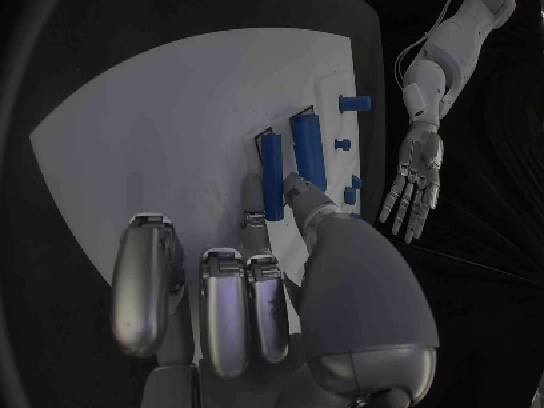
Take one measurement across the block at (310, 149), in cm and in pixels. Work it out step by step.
Actual size ≈ 2.4 cm
Edge pixels: (294, 152), (321, 148)
Apparent size = √((321 − 294)² + (152 − 148)²) = 27 px
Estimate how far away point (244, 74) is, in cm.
11.5
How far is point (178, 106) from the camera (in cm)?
8.5
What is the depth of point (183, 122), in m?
0.09
